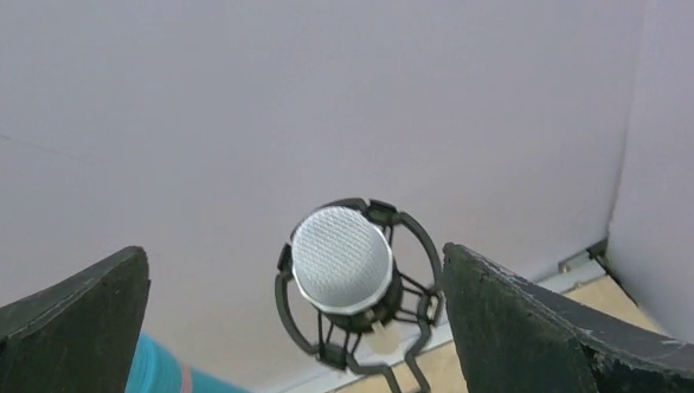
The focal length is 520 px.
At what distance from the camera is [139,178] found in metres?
0.364

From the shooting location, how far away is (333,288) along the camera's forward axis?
0.804 feet

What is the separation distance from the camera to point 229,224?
1.389 ft

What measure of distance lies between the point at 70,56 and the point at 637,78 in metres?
0.445

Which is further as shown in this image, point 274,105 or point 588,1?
point 588,1

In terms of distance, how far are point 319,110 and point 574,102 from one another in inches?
9.07

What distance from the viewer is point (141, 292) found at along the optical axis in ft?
0.424

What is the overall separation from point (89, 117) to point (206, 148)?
0.270 feet

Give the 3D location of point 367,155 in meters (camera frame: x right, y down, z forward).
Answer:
(0.015, -0.033, 0.423)

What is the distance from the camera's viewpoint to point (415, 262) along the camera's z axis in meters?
0.536

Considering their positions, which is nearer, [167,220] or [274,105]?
[274,105]

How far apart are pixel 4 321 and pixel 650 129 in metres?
0.514

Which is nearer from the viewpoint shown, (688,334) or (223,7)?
(223,7)

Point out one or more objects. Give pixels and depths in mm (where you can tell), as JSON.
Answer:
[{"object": "black shock mount", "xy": [359, 335], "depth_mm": 278}, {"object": "silver-mesh microphone", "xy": [341, 258]}]

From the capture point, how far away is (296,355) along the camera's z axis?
59.0cm

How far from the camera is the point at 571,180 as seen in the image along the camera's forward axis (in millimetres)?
533

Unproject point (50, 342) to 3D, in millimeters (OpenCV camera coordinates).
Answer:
(-50, 25, 81)

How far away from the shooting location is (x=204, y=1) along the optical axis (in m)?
0.298
